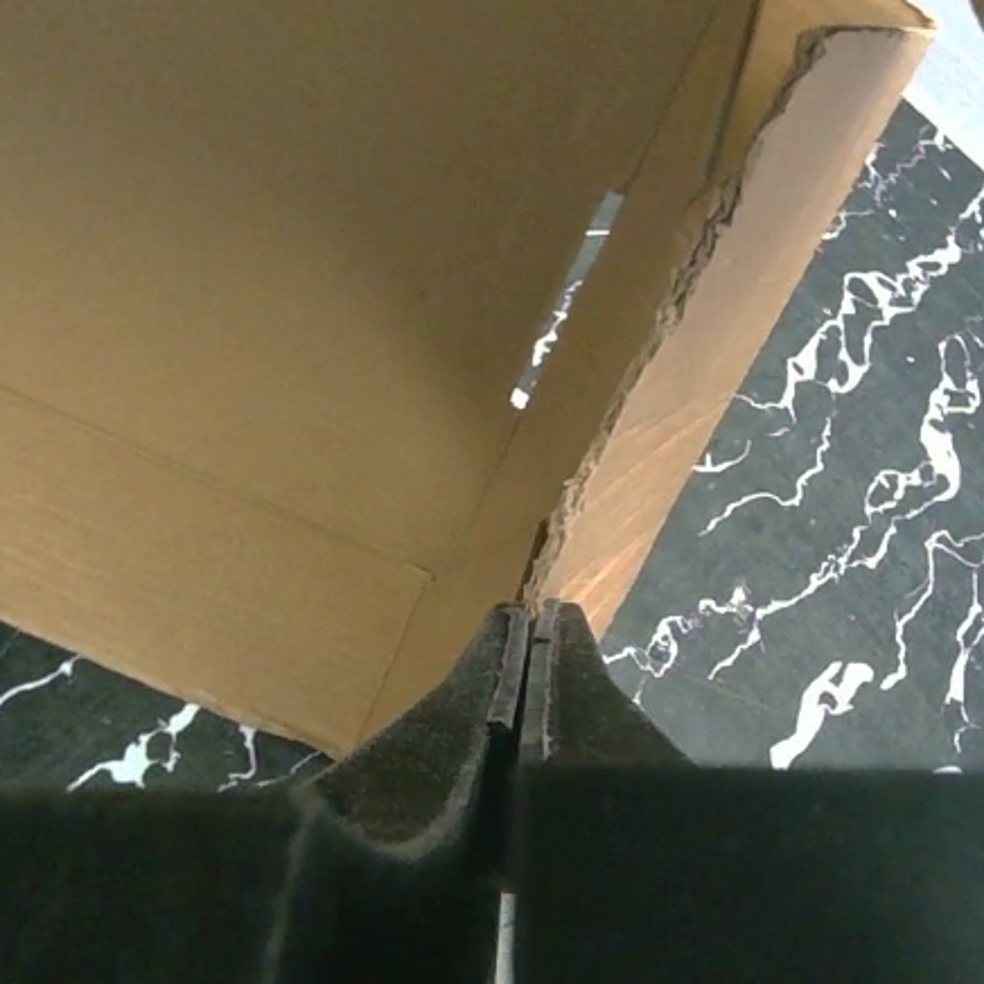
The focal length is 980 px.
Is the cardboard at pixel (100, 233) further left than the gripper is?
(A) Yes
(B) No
(A) Yes
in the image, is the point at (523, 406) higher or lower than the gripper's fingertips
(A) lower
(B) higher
(B) higher
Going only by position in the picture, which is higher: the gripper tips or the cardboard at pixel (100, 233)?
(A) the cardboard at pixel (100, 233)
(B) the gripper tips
(A) the cardboard at pixel (100, 233)
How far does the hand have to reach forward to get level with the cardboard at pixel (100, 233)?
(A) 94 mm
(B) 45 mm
(A) 94 mm
